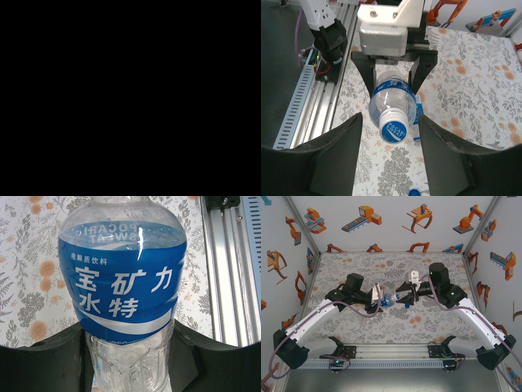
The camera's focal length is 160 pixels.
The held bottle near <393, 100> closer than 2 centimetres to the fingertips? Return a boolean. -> false
